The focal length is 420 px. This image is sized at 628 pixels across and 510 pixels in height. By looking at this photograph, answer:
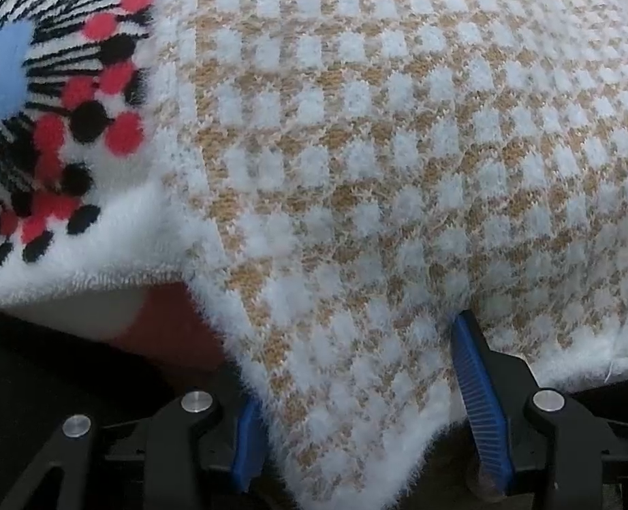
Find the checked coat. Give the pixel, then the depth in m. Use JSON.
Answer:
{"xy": [405, 114], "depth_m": 0.098}

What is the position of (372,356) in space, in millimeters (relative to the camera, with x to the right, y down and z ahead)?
(14, 24, 98)

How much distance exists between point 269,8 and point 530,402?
111 mm

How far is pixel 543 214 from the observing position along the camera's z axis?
0.325ft

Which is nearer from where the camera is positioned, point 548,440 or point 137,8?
point 548,440

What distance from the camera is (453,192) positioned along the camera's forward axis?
100 mm

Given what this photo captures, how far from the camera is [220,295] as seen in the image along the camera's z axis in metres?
0.089

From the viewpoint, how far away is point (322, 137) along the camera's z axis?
0.316 ft

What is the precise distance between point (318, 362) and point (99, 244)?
6.7cm

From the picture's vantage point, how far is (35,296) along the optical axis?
0.106 meters

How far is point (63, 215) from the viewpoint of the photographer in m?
0.106

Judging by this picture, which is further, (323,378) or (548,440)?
(323,378)

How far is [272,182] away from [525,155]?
0.067 m

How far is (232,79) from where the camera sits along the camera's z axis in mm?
94

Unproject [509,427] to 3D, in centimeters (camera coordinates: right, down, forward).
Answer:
(3.6, 3.4, 6.9)

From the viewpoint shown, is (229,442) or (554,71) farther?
(554,71)

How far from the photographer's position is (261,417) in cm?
8.6

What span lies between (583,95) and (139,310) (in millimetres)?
156
